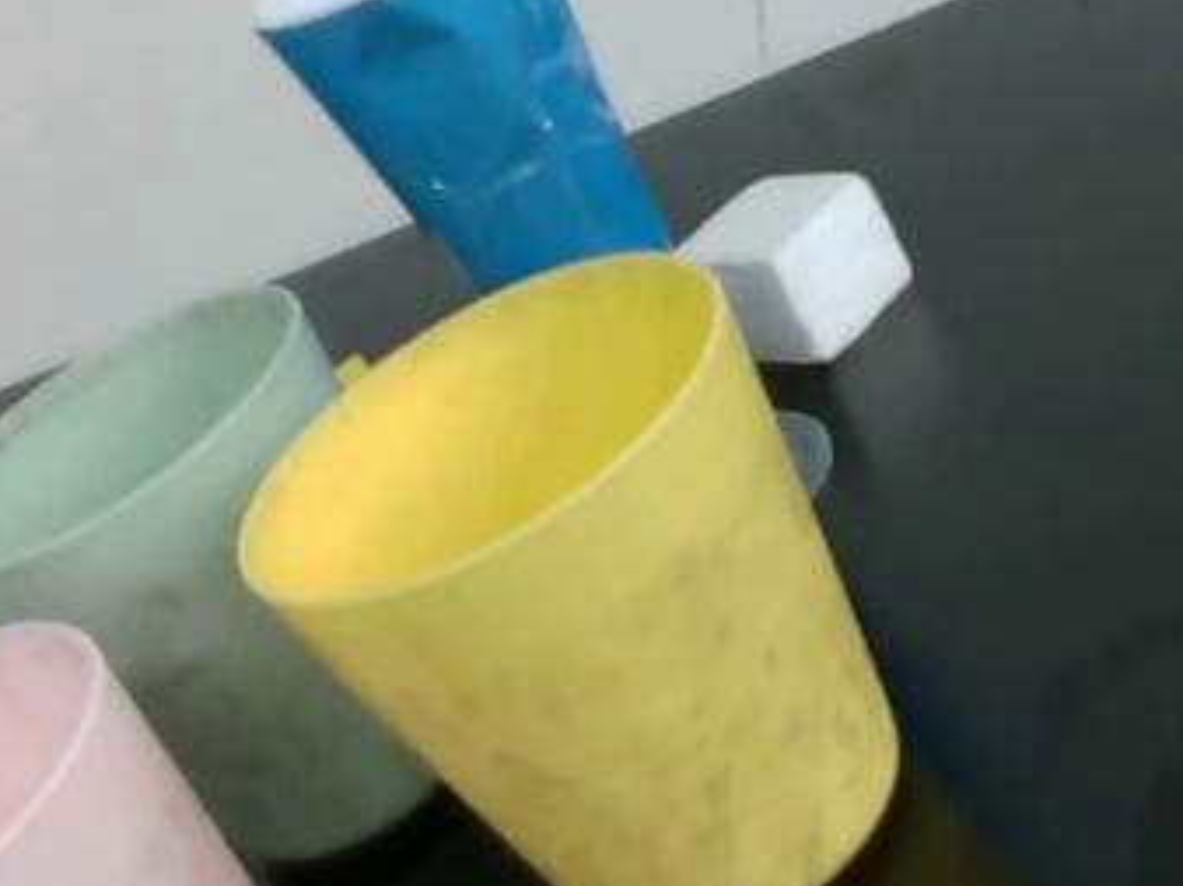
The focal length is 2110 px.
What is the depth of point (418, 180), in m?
0.369
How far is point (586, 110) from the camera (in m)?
0.370
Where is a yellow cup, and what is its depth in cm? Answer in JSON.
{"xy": [547, 544], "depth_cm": 26.5}
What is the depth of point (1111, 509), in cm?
34.4
